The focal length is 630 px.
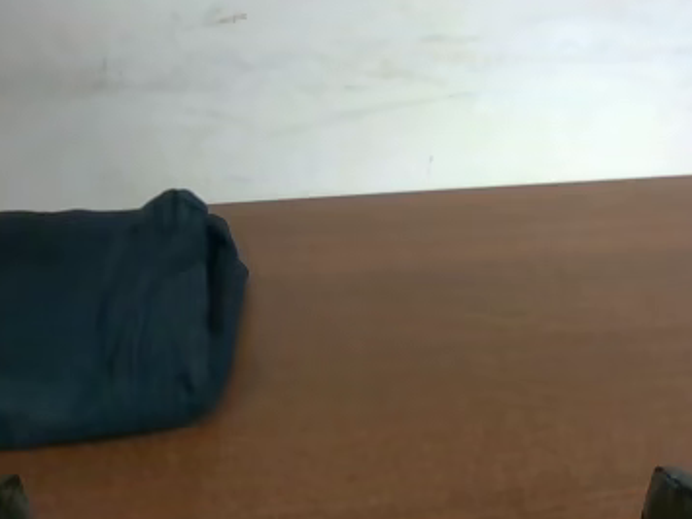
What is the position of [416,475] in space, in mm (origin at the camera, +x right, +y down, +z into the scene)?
(36, 109, 314)

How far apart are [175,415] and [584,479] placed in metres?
0.21

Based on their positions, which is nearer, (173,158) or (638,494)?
(638,494)

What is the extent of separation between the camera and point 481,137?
61.1 centimetres

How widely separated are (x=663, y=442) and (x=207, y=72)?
1.486 ft

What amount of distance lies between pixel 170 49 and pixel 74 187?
16.3cm

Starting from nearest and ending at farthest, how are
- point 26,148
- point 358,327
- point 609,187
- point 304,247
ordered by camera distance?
point 358,327 → point 304,247 → point 26,148 → point 609,187

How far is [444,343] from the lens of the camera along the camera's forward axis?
1.349 ft

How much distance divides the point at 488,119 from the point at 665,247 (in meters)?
0.20

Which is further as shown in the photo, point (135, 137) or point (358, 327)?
point (135, 137)

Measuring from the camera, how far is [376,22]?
55.3 centimetres

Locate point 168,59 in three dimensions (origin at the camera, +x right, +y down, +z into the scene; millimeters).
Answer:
(-154, -173, 552)

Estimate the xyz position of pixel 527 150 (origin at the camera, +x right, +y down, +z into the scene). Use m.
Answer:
(0.178, -0.106, 0.622)

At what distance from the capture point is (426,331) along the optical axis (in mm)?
423

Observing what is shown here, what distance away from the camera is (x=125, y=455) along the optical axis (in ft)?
1.09

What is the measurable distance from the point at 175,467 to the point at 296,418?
0.07 meters

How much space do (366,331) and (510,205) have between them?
0.24 meters

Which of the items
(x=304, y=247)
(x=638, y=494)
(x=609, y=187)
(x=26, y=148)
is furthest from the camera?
(x=609, y=187)

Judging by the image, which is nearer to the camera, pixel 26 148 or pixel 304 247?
pixel 304 247

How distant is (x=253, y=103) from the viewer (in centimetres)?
57.7

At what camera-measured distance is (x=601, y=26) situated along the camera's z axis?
57.1 cm

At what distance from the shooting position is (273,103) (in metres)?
0.58

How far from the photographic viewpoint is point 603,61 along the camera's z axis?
0.59m
